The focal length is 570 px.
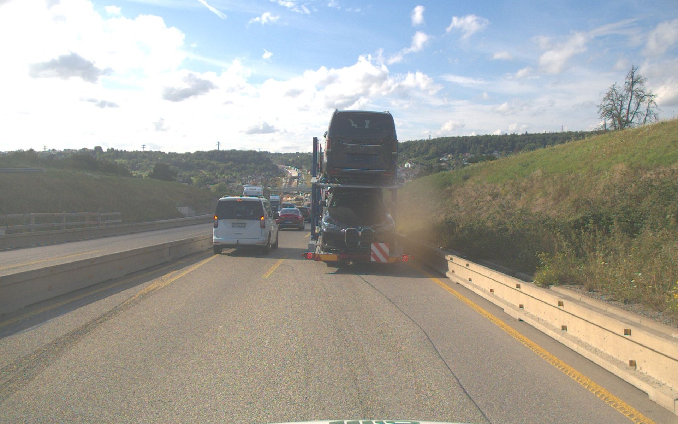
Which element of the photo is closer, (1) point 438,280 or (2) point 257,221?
(1) point 438,280

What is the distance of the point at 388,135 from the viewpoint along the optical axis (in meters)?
13.9

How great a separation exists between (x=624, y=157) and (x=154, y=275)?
24.2m

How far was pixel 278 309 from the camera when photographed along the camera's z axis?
8.65 meters

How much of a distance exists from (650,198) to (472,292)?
9.38 meters

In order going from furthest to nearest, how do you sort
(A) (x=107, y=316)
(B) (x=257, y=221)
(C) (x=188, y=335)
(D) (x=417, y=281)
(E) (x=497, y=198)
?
(E) (x=497, y=198) → (B) (x=257, y=221) → (D) (x=417, y=281) → (A) (x=107, y=316) → (C) (x=188, y=335)

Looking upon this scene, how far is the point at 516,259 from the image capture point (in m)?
14.2

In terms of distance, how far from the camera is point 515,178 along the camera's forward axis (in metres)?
38.4

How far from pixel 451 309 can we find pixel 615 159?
24141 mm

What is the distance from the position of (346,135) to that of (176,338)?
26.4ft

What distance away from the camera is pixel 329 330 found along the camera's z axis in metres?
7.15

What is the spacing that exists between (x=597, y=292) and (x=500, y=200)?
26.7 meters

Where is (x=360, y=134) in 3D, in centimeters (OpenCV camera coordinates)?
(38, -172, 1387)

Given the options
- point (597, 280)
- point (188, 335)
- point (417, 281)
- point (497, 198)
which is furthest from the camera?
point (497, 198)

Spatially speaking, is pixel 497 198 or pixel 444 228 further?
pixel 497 198

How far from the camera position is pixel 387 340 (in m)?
6.64

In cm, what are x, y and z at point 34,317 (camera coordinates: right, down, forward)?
(-416, 140, 765)

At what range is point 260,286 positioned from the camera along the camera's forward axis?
1098cm

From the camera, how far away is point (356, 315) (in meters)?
8.15

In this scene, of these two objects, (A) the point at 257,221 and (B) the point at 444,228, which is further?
(B) the point at 444,228

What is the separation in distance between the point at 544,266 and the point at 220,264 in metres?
8.16

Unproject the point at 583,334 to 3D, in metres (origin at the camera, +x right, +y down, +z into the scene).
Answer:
(2.62, 1.32, 6.26)

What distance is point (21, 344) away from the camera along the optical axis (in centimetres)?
631
